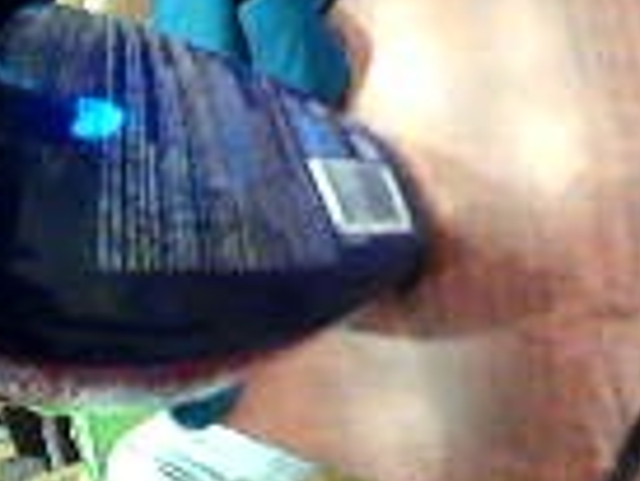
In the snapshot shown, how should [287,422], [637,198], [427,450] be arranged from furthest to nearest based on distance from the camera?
1. [287,422]
2. [427,450]
3. [637,198]

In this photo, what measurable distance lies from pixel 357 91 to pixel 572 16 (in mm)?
119

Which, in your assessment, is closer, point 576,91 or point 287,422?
point 576,91

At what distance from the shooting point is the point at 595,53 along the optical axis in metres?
0.112

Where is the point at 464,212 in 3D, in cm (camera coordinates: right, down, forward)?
(6.1, -1.2, 15.4)

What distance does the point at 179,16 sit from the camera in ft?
0.780

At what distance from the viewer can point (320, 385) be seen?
213 millimetres

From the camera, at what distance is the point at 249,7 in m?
0.202

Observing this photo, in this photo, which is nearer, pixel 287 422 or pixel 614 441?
pixel 614 441

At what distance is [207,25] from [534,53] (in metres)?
0.200

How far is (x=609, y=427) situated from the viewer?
106 mm

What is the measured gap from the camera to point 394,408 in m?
0.177

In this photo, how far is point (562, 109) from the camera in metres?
0.123

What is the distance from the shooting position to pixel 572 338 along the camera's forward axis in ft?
0.395

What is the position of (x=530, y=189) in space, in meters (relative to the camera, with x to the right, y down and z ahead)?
(0.082, -0.020, 0.134)

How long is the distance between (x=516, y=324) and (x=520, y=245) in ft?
0.106

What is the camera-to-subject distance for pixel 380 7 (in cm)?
19.1

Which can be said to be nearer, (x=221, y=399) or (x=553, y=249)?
(x=553, y=249)

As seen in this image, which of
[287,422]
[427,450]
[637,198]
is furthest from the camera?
[287,422]

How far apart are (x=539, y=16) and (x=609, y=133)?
0.063 meters

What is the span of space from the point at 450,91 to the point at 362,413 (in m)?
0.169

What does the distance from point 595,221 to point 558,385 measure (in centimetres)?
6.6

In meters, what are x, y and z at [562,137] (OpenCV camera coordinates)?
(0.093, -0.039, 0.124)
